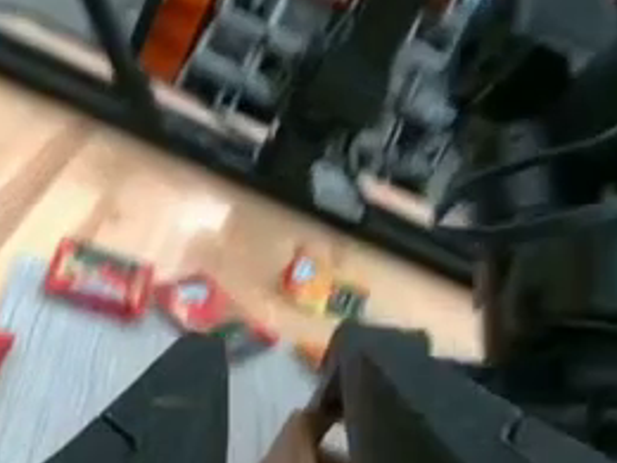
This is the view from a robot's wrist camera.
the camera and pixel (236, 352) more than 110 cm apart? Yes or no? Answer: No.
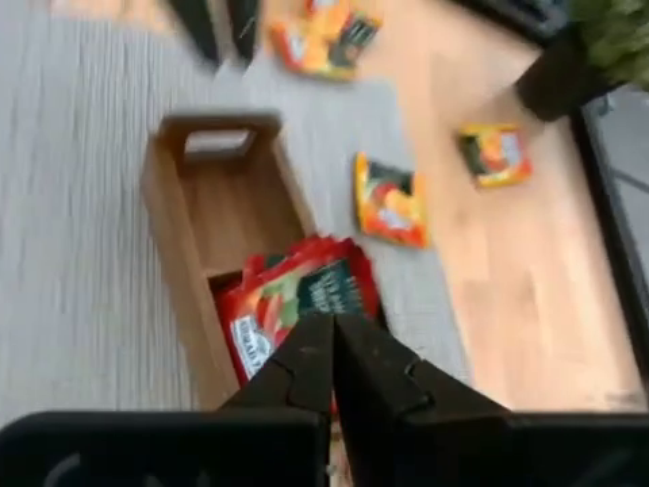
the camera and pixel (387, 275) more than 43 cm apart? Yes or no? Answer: No.
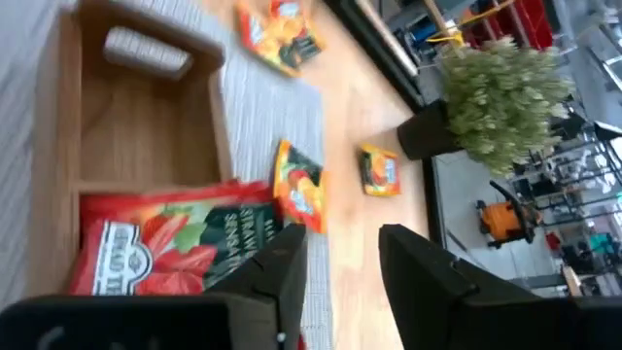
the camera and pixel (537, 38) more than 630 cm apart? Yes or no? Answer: No.
